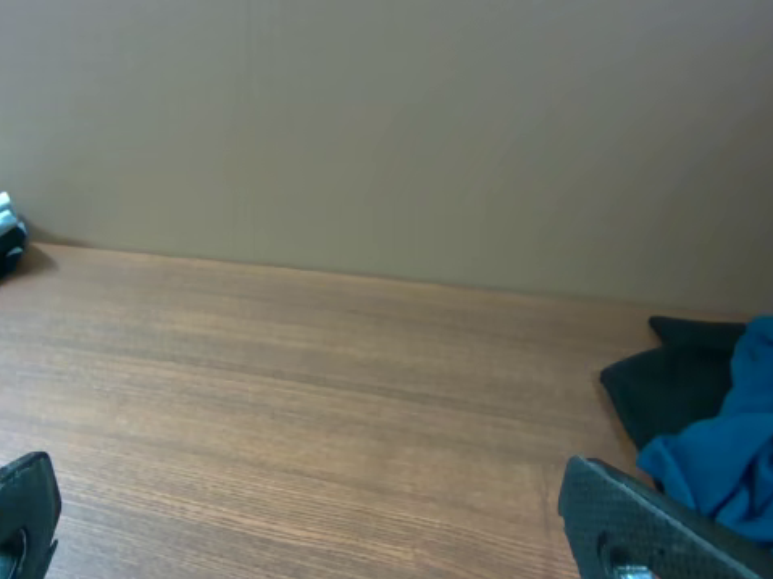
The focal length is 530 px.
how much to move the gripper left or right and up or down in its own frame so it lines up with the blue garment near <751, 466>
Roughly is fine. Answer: You'd move 23 centimeters to the right and 13 centimeters down.
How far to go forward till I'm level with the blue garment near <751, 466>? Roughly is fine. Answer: About 14 centimeters along the axis.
